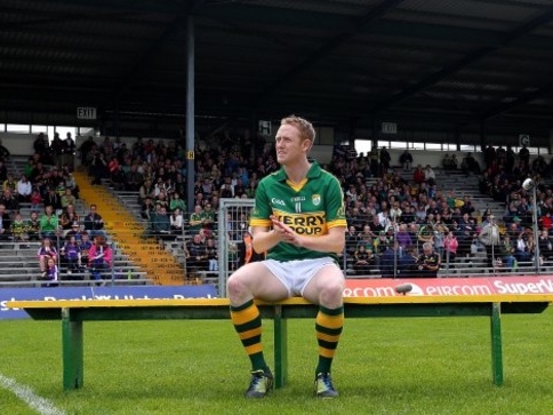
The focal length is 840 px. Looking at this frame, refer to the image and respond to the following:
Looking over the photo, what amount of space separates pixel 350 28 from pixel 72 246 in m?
10.7

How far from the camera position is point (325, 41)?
2741 cm

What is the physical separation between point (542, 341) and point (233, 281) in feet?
18.0

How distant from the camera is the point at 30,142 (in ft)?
104

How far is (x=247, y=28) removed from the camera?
2519 cm

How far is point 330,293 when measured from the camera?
546cm

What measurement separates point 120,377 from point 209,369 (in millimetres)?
853

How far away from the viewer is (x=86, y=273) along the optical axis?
1969 cm

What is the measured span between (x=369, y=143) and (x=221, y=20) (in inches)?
673

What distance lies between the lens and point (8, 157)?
95.8 feet

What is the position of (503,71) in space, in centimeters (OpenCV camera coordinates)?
(875, -525, 3209)

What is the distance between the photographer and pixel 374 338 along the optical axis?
10693 millimetres

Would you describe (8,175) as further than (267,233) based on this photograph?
Yes

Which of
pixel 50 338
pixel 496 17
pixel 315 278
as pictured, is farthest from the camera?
pixel 496 17

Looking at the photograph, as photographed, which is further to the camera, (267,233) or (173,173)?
(173,173)

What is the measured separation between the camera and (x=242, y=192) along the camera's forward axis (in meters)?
26.7

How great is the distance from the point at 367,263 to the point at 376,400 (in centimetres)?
1671

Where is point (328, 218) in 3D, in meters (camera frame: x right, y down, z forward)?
(0.36, 0.08, 5.80)

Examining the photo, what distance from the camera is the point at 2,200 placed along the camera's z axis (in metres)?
22.4

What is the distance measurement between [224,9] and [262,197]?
18.6 metres

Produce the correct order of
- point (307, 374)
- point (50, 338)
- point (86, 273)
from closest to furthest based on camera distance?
1. point (307, 374)
2. point (50, 338)
3. point (86, 273)

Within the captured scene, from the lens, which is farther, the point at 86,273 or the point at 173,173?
the point at 173,173

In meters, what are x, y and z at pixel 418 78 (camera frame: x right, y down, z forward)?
(5.54, -5.03, 32.49)
